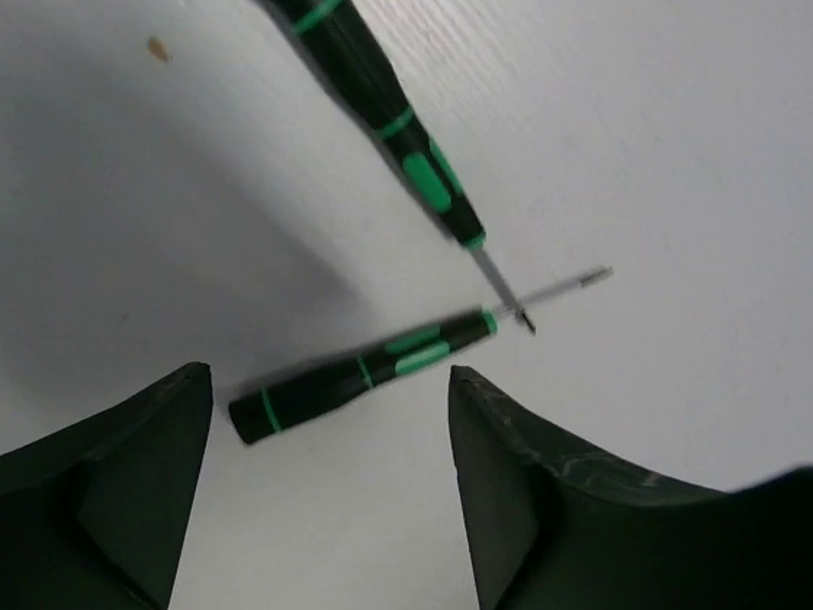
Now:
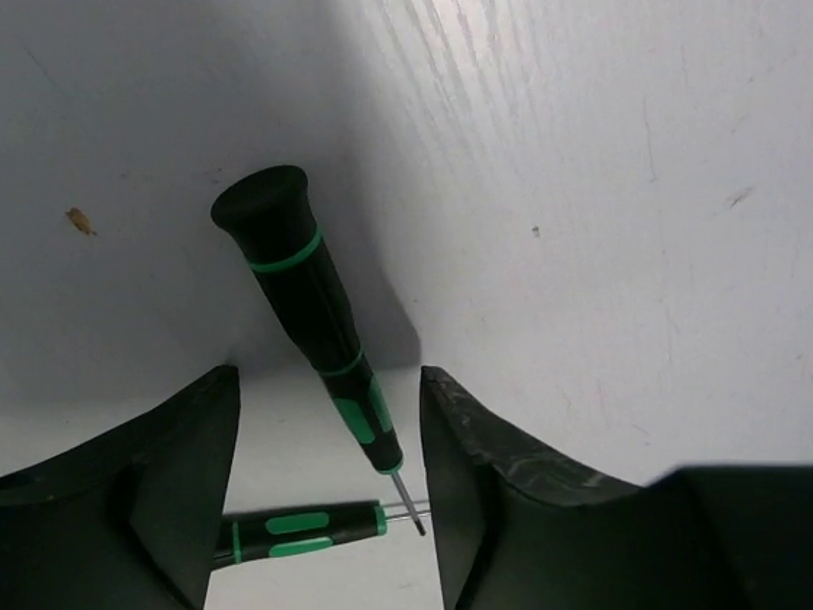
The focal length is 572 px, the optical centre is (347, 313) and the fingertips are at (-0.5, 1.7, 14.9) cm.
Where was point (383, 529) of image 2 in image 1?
[494, 327]
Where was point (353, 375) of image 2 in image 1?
[411, 127]
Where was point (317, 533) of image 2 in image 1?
[434, 342]
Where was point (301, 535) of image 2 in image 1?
[419, 346]
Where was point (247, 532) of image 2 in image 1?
[371, 360]
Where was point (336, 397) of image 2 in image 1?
[401, 159]
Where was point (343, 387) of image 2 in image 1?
[405, 140]
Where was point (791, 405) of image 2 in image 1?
out of view
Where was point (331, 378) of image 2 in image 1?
[392, 137]
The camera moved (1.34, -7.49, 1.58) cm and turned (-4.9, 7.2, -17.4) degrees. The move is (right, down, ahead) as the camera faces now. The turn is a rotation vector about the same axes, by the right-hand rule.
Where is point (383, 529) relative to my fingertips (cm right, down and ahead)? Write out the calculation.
In image 1: (494, 327)
Lens distortion: small
Without the rotation = (494, 327) rotated by (4.9, -7.2, 17.4) degrees = (417, 311)
Shift in y = 311 − 529 = -218 px
Pixels from centre = 311 − 313 = -2 px
Depth = (focal length × move down − pixels from centre × move ahead) / shift = (572 × (-7.49) − (-2) × 1.58) / (-218) = (-4284.28 − (-3.16)) / (-218) = -4281.12 / (-218) = 19.6 cm
Right of the camera = (x − centre x) × depth / focal length = (383 − 347) × 19.6 / 572 = 1.2 cm
Down from the camera = (y − centre y) × depth / focal length = (529 − 313) × 19.6 / 572 = 7.4 cm
From the fingertips = (right, down, depth) − fingertips = (1.2, 7.4, 19.6) − (-0.5, 1.7, 14.9) = (1.7, 5.7, 4.7) cm
Between the fingers? no
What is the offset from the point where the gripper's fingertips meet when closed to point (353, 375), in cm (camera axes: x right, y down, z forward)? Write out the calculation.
In image 1: (411, 127)
Lens distortion: small
Without the rotation = (411, 127) rotated by (4.9, -7.2, 17.4) degrees = (402, 92)
Shift in y = 92 − 375 = -283 px
Pixels from centre = 92 − 313 = -221 px
Depth = (focal length × move down − pixels from centre × move ahead) / shift = (572 × (-7.49) − (-221) × 1.58) / (-283) = (-4284.28 − (-349.18)) / (-283) = -3935.1 / (-283) = 13.9 cm
Right of the camera = (x − centre x) × depth / focal length = (353 − 347) × 13.9 / 572 = 0.1 cm
Down from the camera = (y − centre y) × depth / focal length = (375 − 313) × 13.9 / 572 = 1.5 cm
From the fingertips = (right, down, depth) − fingertips = (0.1, 1.5, 13.9) − (-0.5, 1.7, 14.9) = (0.6, -0.2, -1.0) cm
Between the fingers? yes
